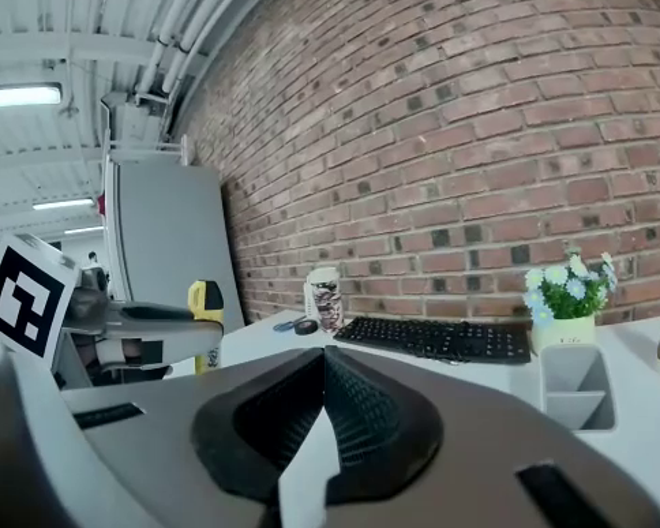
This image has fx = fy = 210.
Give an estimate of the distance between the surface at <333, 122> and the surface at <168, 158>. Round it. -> around 140cm
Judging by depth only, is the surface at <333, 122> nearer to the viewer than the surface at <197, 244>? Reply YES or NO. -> YES
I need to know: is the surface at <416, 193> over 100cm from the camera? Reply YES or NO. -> NO
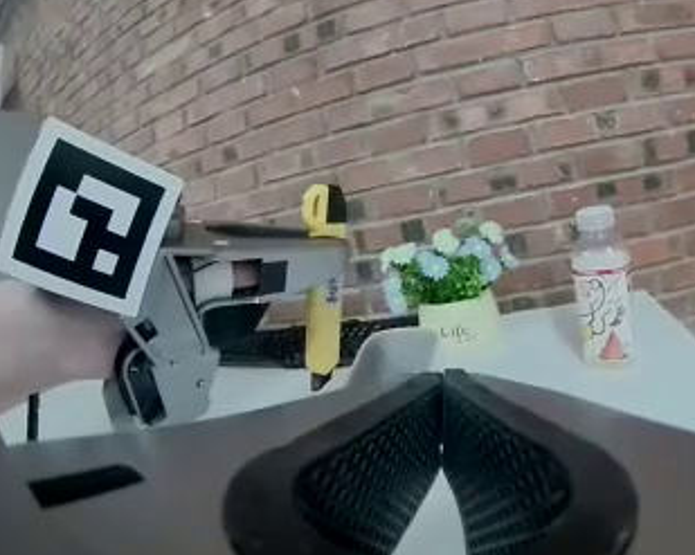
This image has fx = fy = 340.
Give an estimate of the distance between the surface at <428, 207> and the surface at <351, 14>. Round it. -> around 39cm
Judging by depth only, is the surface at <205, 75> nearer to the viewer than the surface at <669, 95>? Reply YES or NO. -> NO
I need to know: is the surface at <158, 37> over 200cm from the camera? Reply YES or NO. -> NO
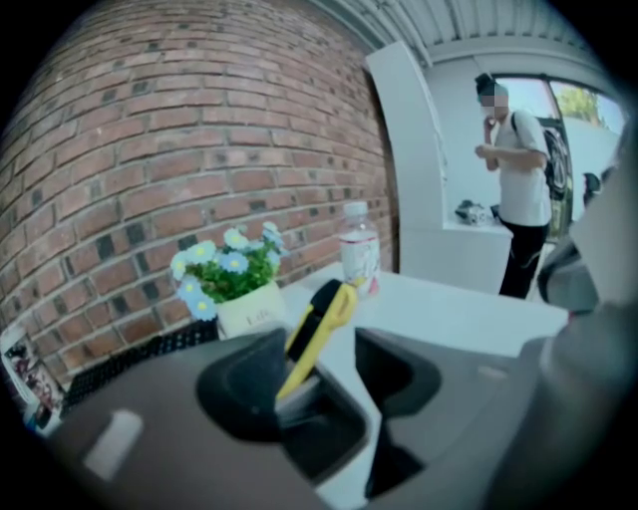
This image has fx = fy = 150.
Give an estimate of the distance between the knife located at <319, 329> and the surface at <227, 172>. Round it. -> around 36cm
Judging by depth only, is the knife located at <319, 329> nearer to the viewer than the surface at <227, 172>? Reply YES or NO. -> YES
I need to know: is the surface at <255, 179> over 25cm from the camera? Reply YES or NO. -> YES
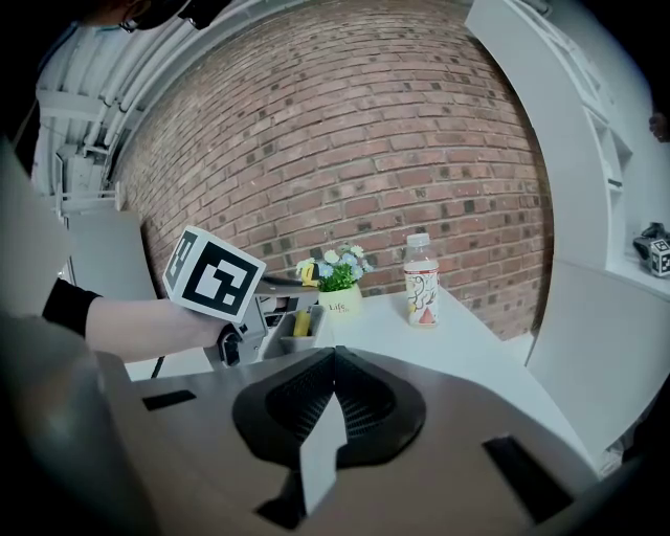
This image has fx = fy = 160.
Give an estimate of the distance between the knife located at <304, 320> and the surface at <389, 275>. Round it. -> around 34cm
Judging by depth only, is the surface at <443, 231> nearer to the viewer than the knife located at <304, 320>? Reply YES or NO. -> NO
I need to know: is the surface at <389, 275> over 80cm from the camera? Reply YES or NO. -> NO
